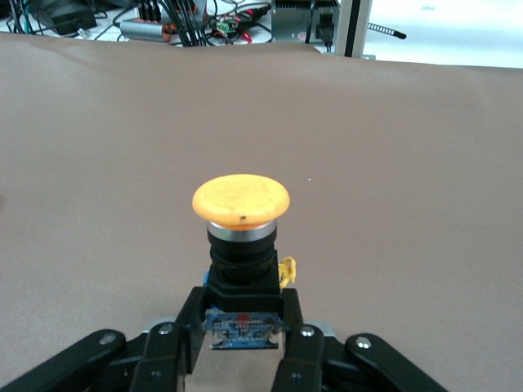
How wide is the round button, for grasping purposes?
I'd put it at 0.037 meters.
